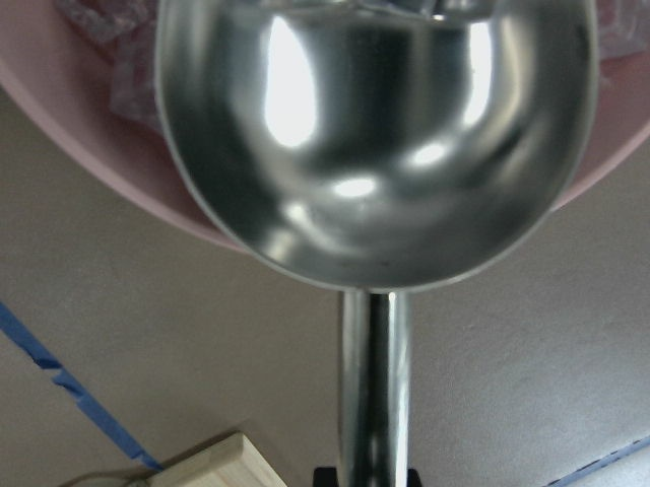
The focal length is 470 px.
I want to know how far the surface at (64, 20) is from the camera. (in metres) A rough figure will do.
Roughly 0.13 metres.
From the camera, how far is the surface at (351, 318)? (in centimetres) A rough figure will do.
The depth is 11 centimetres.
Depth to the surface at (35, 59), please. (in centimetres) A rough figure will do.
The camera is 12 centimetres from the surface at (35, 59).
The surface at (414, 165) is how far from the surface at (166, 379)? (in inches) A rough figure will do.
Around 7 inches, point to point.
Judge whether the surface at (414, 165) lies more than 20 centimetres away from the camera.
no
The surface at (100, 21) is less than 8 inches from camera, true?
yes
